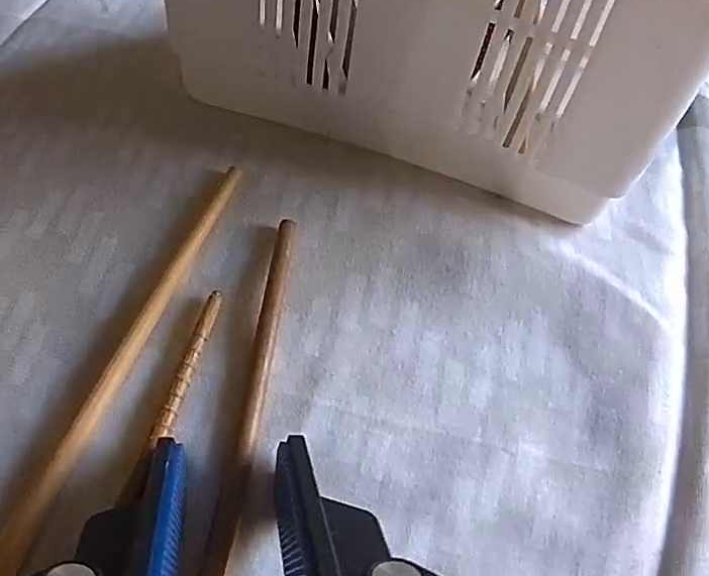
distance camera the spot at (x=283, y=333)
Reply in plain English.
The spot at (x=283, y=333) is at a depth of 14.3 cm.
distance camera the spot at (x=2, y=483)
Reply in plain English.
The spot at (x=2, y=483) is at a depth of 11.4 cm.
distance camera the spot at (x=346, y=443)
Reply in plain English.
The spot at (x=346, y=443) is at a depth of 13.2 cm.
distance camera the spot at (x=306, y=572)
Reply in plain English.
The spot at (x=306, y=572) is at a depth of 8.1 cm.
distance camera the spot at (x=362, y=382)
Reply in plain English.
The spot at (x=362, y=382) is at a depth of 14.0 cm.
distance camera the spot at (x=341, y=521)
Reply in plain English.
The spot at (x=341, y=521) is at a depth of 9.3 cm.
